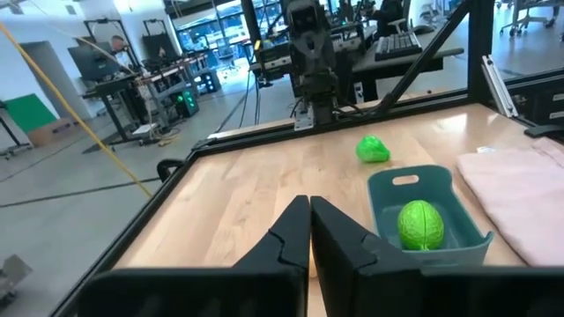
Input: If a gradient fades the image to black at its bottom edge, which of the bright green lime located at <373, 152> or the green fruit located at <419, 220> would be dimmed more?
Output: the green fruit
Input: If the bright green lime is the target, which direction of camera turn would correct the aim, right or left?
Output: right
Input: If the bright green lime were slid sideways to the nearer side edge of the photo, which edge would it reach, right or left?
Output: right
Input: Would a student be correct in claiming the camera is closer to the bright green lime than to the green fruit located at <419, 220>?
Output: no
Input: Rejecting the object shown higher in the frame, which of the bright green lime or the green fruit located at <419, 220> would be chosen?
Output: the green fruit
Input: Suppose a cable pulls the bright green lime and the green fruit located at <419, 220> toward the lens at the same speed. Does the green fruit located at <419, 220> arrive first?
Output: yes
